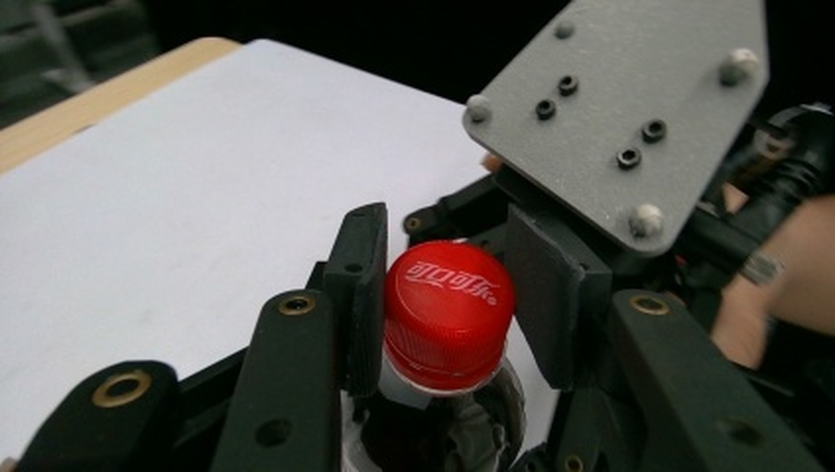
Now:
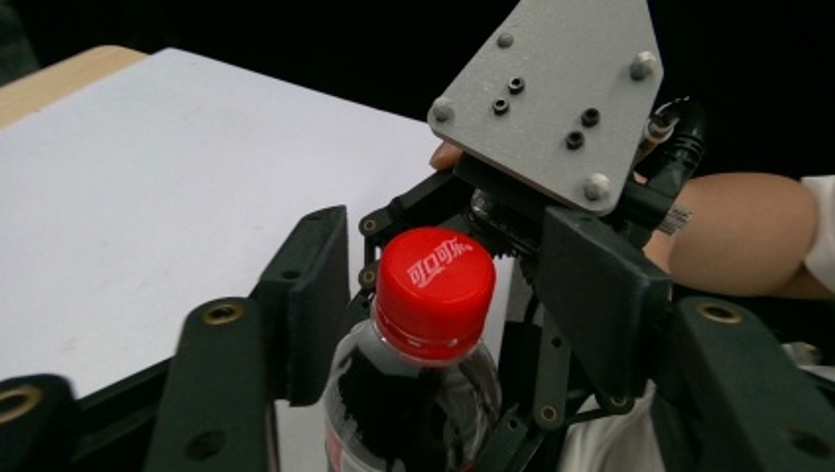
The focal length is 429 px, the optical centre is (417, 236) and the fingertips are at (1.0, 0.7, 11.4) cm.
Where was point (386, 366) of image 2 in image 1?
[391, 393]
